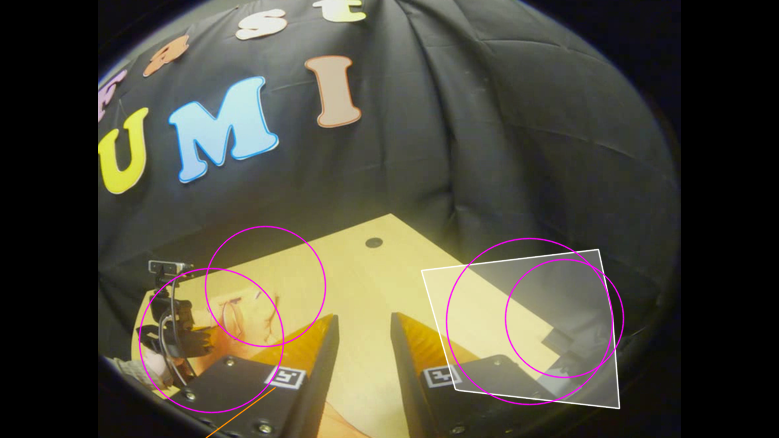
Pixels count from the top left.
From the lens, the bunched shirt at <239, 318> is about 35.3 cm away.
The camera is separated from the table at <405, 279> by 47.8 cm.
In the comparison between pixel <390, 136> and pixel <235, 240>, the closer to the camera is pixel <235, 240>.
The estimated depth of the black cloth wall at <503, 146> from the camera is 54.5 cm.
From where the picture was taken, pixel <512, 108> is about 46.7 cm away.
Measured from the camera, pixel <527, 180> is 53.0 cm away.
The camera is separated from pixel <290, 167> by 59.1 cm.
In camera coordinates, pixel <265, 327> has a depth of 33.7 cm.
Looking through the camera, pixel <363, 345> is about 30.6 cm away.
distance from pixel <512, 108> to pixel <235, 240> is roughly 98.7 cm
